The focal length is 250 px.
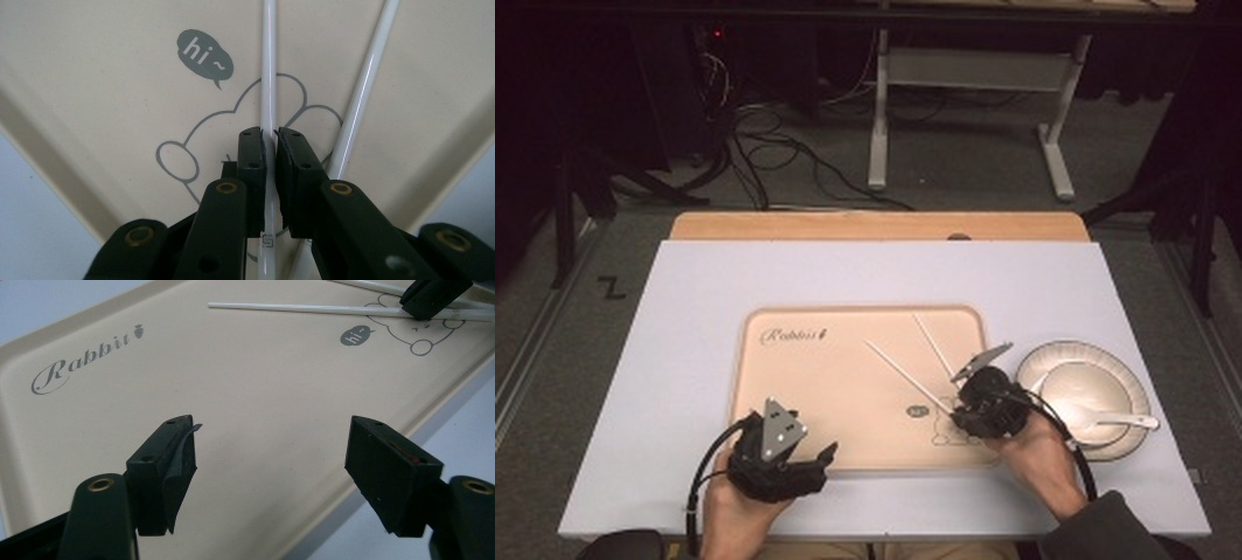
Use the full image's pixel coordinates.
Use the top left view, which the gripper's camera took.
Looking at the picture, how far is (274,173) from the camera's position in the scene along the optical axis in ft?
0.314

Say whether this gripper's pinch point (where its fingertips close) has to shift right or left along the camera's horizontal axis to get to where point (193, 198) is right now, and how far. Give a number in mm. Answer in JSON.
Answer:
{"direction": "left", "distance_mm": 33}

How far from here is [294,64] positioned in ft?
0.386

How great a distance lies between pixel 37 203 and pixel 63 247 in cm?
2.4

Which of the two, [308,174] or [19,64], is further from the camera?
[19,64]

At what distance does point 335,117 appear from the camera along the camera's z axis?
11.4cm

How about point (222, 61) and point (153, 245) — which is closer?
point (153, 245)

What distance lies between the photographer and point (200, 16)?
4.81 inches

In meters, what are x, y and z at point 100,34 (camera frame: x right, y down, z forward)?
(-0.071, -0.051, 0.123)

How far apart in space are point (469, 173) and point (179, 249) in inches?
4.97

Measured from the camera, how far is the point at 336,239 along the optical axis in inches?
2.38

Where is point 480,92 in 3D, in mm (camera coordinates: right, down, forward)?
(105, -21, 113)

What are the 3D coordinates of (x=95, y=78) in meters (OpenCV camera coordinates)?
(-0.072, -0.029, 0.120)

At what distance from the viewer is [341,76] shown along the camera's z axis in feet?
0.381

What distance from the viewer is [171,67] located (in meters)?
0.119

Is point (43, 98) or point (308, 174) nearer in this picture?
point (308, 174)

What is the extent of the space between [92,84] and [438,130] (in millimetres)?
160

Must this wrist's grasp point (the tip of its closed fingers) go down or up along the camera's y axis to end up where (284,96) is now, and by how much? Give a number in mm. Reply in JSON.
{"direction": "up", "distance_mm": 27}

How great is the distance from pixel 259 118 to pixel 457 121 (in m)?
0.088

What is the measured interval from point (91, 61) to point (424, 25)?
0.520 ft

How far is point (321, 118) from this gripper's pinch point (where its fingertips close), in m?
0.030

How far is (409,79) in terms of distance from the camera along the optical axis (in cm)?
11.5

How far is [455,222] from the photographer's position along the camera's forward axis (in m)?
0.109

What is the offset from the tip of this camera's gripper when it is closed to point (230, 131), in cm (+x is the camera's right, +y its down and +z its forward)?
(-1.6, -1.0, 0.3)

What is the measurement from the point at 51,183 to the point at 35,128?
0.101 feet
